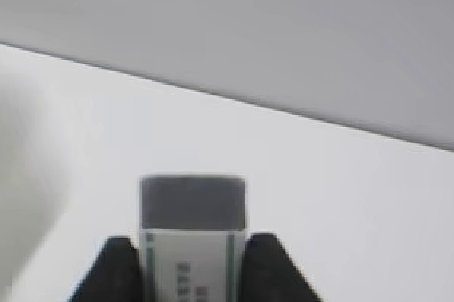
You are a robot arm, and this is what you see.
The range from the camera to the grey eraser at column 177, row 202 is 10.4 cm.
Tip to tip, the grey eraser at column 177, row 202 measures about 1.5 cm.
